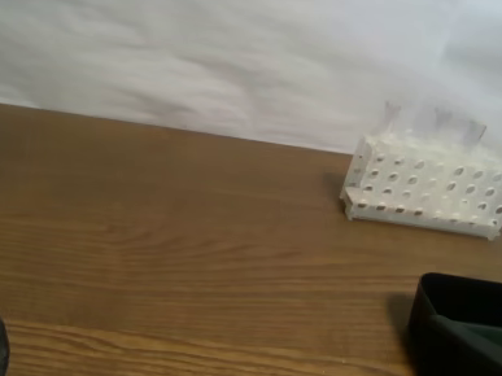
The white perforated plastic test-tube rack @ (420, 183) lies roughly 0.432 m from the fingertips.
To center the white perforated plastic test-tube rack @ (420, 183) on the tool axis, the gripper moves 0.210 m right and 0.128 m down.
